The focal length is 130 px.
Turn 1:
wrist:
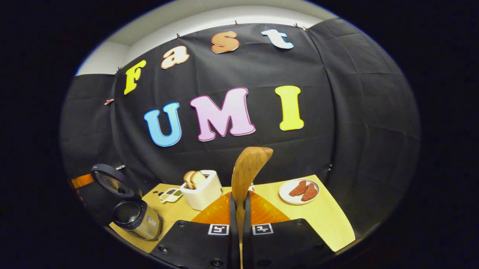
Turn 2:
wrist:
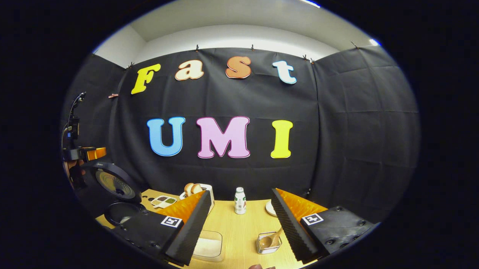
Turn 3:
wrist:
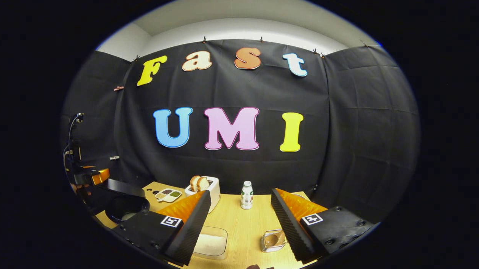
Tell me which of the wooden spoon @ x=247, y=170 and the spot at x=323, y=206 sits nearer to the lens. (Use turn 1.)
wooden spoon @ x=247, y=170
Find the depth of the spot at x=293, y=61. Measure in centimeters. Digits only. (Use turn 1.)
63.5
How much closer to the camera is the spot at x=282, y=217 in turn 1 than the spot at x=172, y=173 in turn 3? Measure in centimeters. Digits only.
71.8
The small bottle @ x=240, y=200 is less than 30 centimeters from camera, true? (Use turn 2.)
No.
